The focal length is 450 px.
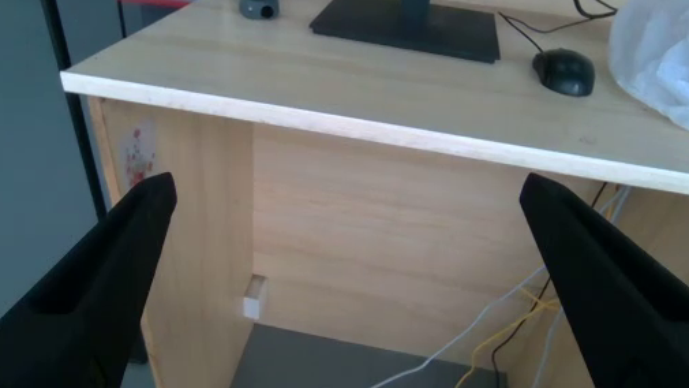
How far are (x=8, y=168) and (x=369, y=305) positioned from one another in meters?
1.57

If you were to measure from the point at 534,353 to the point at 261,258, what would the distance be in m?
0.68

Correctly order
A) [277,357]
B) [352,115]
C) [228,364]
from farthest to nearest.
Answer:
[277,357] → [228,364] → [352,115]

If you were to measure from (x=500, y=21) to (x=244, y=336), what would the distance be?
0.92 meters

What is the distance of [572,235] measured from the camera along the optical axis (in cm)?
10.9

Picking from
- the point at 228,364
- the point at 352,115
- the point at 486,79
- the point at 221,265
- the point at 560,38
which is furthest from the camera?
the point at 228,364

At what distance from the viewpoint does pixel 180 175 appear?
60.4cm

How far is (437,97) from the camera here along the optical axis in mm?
418

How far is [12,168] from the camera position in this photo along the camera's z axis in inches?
66.70

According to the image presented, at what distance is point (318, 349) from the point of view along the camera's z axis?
3.869ft

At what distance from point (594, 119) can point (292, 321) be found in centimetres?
98.2

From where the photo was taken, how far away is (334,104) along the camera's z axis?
0.39 m

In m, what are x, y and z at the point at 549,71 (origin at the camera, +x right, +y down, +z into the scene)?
(0.206, -0.123, 0.466)

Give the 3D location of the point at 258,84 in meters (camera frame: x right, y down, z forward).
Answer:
(-0.080, -0.100, 0.404)

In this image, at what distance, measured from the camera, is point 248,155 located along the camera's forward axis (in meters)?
0.87

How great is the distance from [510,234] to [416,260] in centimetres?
20.8

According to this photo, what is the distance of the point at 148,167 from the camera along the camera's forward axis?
0.53 meters

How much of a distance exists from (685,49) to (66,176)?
1.88 metres

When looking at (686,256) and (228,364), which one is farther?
(228,364)

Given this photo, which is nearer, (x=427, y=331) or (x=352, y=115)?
(x=352, y=115)

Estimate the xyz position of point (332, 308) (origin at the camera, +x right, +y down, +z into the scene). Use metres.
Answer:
(-0.037, 0.302, 1.160)

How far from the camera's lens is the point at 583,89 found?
45.6 cm

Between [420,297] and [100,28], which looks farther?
[100,28]
